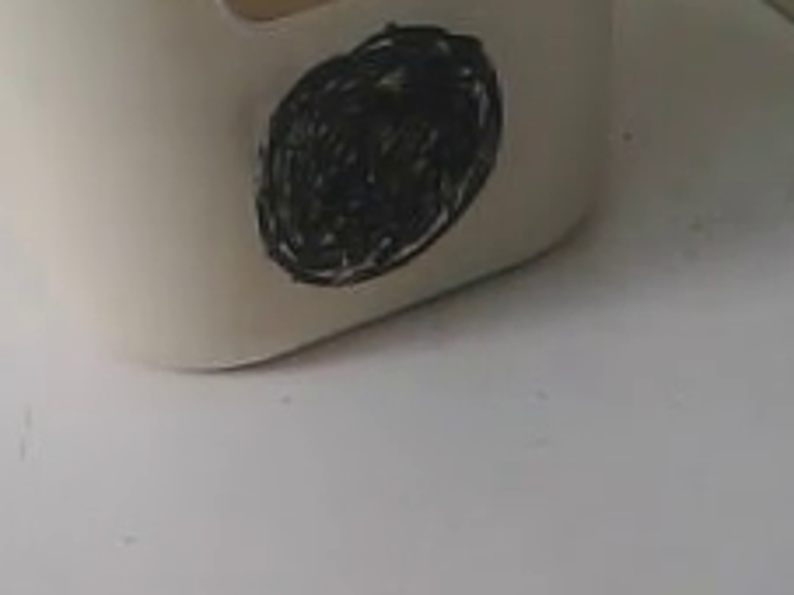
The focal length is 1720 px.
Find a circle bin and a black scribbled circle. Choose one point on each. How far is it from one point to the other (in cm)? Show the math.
Circle bin: at (250, 155), depth: about 41.8 cm
Black scribbled circle: at (379, 148), depth: about 43.0 cm
Gap across the image: about 3.3 cm
Depth gap = 43.0 - 41.8 = 1.2 cm
Total distance = sqrt(gap across the image^2 + depth gap^2) = sqrt(3.3^2 + 1.2^2) = 3.5 cm
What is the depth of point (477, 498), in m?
0.41
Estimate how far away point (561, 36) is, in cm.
43.5
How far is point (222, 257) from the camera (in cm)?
43.6
